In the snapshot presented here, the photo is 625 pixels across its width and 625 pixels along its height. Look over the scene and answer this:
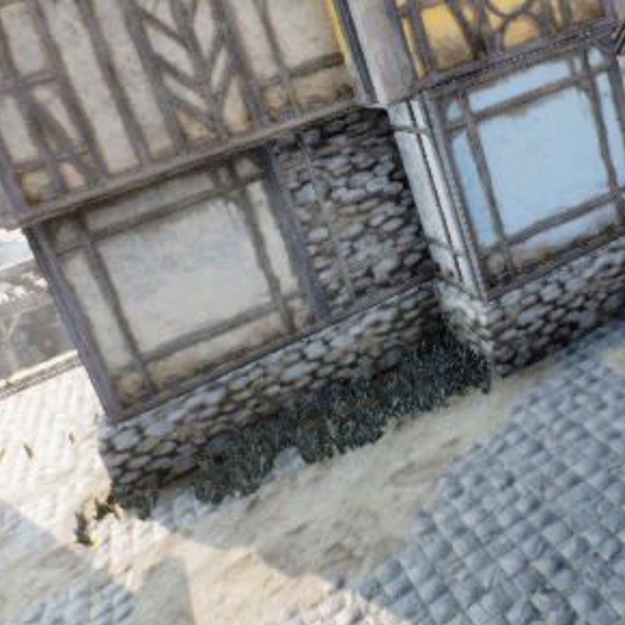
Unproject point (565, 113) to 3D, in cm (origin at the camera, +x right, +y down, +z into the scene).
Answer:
(350, -274, 881)

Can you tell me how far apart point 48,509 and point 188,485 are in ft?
7.17

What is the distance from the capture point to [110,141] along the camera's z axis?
8.43 metres

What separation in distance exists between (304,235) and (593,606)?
5.84 m

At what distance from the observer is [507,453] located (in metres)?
8.09

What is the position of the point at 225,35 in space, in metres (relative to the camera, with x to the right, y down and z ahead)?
(-1.08, -3.45, 8.31)

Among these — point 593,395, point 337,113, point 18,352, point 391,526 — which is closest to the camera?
point 391,526

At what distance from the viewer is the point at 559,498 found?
7.18m

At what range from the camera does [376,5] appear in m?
7.82

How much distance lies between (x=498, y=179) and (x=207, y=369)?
15.6 feet

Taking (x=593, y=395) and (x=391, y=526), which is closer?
(x=391, y=526)

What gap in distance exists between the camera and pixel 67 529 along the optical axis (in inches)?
404

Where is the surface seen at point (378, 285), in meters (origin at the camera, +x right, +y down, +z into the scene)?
(1.04, -0.46, 10.53)

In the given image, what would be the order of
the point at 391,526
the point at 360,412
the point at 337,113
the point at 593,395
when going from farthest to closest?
the point at 360,412, the point at 337,113, the point at 593,395, the point at 391,526

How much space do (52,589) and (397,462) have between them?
4.16m

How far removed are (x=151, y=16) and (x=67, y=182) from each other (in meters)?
2.19

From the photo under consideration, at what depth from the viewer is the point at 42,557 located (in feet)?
32.6

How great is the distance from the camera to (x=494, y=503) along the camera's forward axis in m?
7.51

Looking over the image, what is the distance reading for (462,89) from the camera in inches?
326

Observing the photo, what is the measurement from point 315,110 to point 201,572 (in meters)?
5.48

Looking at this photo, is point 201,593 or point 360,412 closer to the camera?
point 201,593

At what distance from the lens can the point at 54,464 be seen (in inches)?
477

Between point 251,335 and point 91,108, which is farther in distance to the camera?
point 251,335
